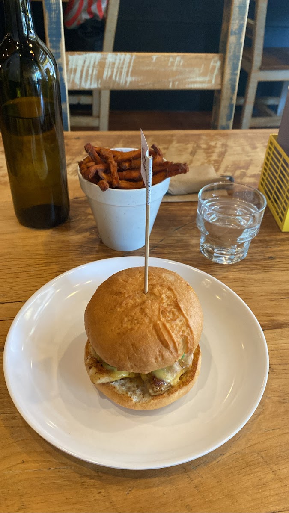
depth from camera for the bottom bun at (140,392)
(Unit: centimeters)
That's 55.3 cm.
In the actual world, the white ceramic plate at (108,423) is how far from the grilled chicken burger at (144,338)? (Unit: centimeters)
Close to 8.8 cm.
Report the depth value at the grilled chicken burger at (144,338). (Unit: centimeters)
Estimated at 53.6 cm.
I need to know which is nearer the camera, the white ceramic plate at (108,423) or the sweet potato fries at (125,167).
The closer one is the white ceramic plate.
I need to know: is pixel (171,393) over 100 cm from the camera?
No.
